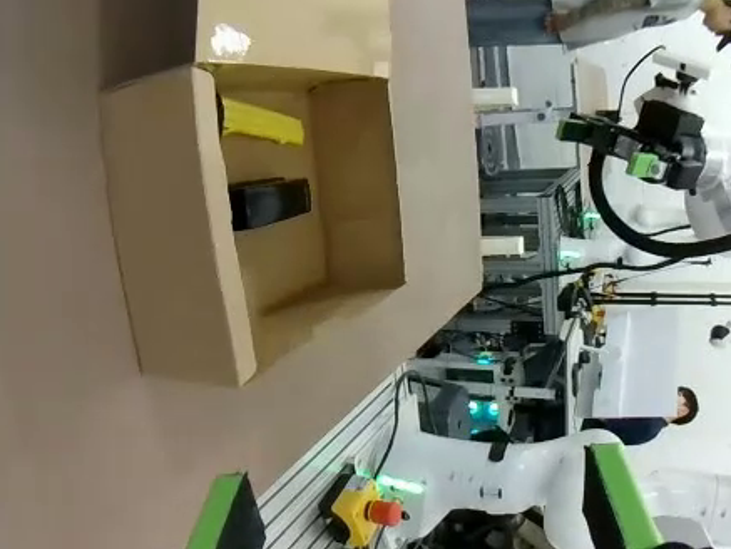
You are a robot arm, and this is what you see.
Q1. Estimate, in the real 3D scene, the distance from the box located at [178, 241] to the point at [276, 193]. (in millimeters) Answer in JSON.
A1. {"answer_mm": 114}

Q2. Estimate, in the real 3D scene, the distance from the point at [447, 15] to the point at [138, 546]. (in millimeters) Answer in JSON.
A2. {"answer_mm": 796}

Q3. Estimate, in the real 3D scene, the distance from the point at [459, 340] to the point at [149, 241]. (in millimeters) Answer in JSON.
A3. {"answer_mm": 2433}

